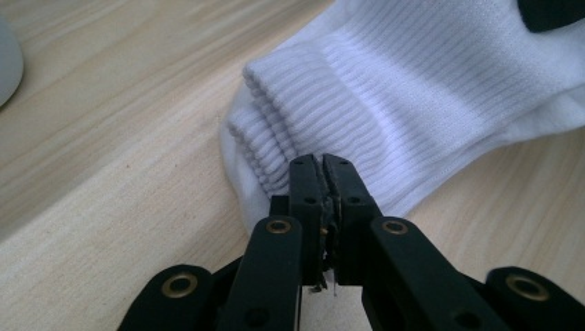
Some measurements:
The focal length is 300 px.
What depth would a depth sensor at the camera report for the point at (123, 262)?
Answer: about 10.4 cm
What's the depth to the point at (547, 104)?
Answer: about 11.1 cm
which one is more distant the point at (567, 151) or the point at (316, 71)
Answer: the point at (567, 151)
